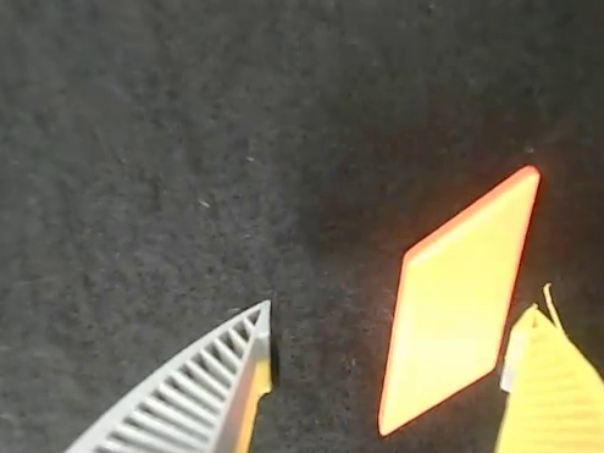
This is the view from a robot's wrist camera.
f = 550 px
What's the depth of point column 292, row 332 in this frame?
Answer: About 0.145 meters
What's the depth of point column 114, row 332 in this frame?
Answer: About 0.149 meters
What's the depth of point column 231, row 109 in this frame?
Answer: About 0.129 meters
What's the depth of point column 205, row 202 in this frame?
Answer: About 0.136 meters
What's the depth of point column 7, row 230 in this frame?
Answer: About 0.141 meters
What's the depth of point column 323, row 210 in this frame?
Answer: About 0.135 meters
